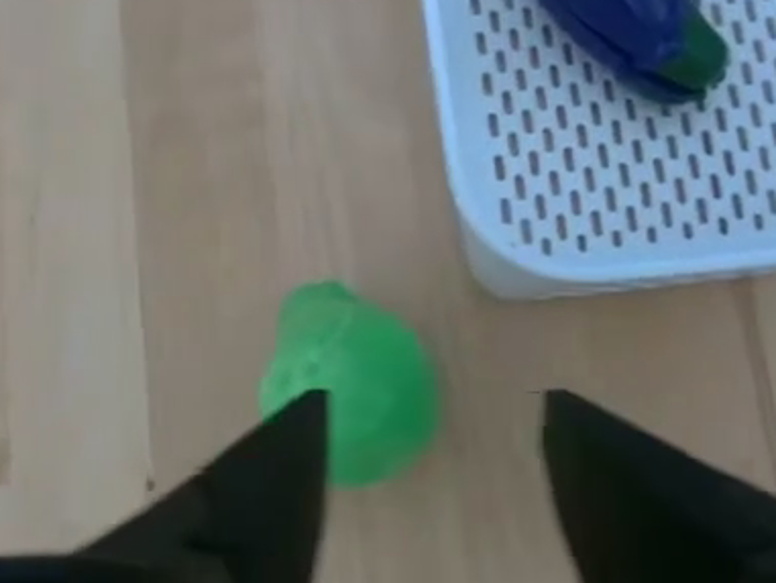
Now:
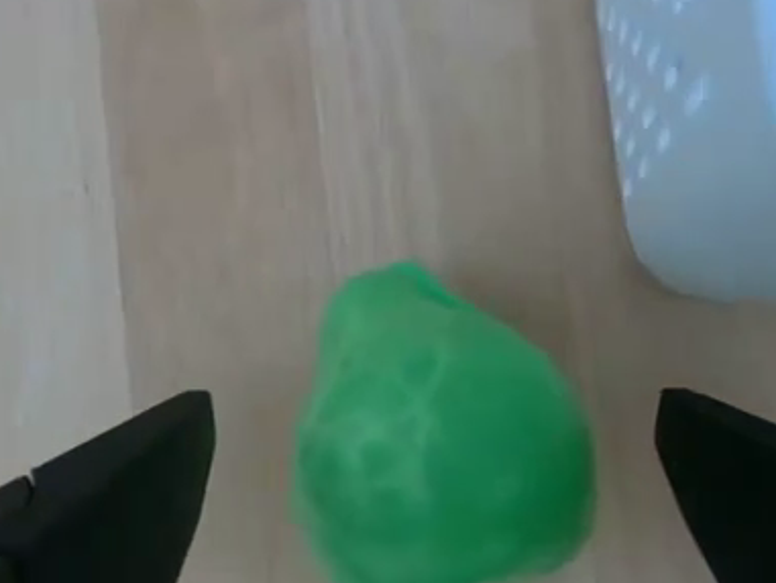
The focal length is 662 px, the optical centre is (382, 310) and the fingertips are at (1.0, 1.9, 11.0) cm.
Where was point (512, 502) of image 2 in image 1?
[390, 407]
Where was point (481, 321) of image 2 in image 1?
[372, 311]
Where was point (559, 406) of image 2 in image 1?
[417, 359]
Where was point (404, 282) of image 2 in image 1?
[326, 290]
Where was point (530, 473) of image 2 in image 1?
[397, 392]
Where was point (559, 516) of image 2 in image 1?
[420, 416]
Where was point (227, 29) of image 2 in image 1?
[215, 137]
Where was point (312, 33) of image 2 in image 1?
[269, 141]
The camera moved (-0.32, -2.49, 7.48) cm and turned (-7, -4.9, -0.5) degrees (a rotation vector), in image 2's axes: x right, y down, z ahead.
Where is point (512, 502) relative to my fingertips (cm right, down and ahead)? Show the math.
Match in image 1: (390, 407)
Lens distortion: small
Without the rotation = (390, 407) rotated by (7, 4.9, 0.5) degrees = (446, 326)
Parallax in y = 326 - 502 = -176 px
Pixels from centre = 326 - 310 = 16 px
Depth = (focal length · move down - pixels from centre · move ahead) / parallax = (662 · (-2.49) - 16 · 7.48) / (-176) = (-1648.38 - 119.68) / (-176) = -1768.06 / (-176) = 10.0 cm
Right of the camera = (x - centre x) · depth / focal length = (512 - 382) · 10.0 / 662 = 2.0 cm
Down from the camera = (y - centre y) · depth / focal length = (502 - 310) · 10.0 / 662 = 2.9 cm
Offset = (right, down, depth) - fingertips = (2.0, 2.9, 10.0) - (1.0, 1.9, 11.0) = (1.0, 1.0, -1.0) cm
If I closed now, would that point be between the fingertips? yes
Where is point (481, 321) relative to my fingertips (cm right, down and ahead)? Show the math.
Match in image 1: (372, 311)
Lens distortion: small
Without the rotation = (372, 311) rotated by (7, 4.9, 0.5) degrees = (429, 230)
Parallax in y = 230 - 321 = -91 px
Pixels from centre = 230 - 310 = -80 px
Depth = (focal length · move down - pixels from centre · move ahead) / parallax = (662 · (-2.49) - (-80) · 7.48) / (-91) = (-1648.38 - (-598.4)) / (-91) = -1049.98 / (-91) = 11.5 cm
Right of the camera = (x - centre x) · depth / focal length = (481 - 382) · 11.5 / 662 = 1.7 cm
Down from the camera = (y - centre y) · depth / focal length = (321 - 310) · 11.5 / 662 = 0.2 cm
Offset = (right, down, depth) - fingertips = (1.7, 0.2, 11.5) - (1.0, 1.9, 11.0) = (0.7, -1.7, 0.5) cm
If I closed now, would that point be between the fingertips? maybe
